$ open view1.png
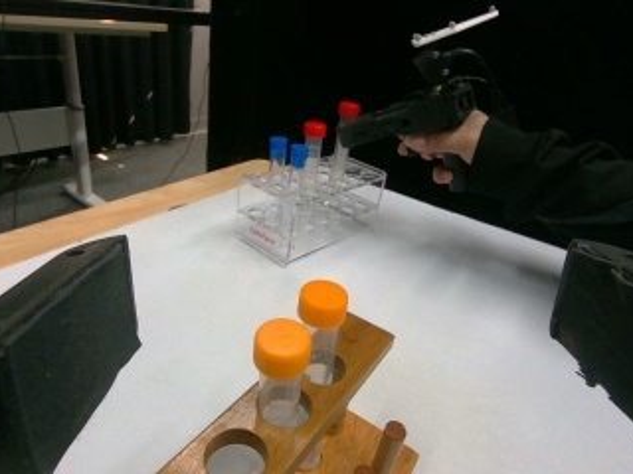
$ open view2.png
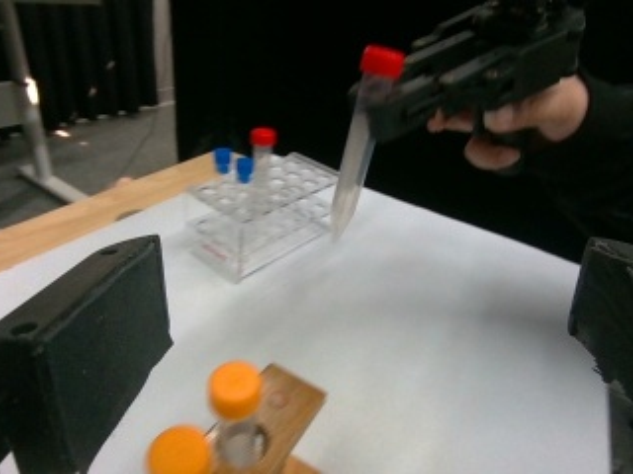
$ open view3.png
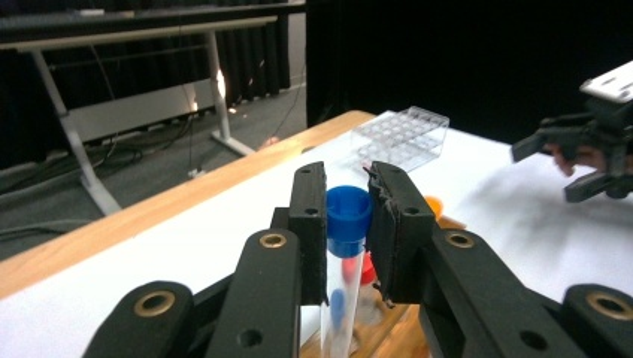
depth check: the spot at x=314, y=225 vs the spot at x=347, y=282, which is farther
the spot at x=347, y=282

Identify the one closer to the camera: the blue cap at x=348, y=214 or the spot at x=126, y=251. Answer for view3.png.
the blue cap at x=348, y=214

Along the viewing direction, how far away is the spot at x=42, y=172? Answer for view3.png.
169.0cm

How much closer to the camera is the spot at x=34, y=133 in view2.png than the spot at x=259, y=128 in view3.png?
61.5cm

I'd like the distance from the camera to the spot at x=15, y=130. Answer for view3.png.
161.3cm

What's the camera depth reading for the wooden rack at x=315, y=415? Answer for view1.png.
17.5cm

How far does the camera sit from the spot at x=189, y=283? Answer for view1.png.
38.2cm

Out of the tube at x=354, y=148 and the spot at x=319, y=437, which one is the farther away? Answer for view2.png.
the spot at x=319, y=437

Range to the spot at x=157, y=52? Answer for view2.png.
254.1cm

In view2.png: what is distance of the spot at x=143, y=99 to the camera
255.7cm

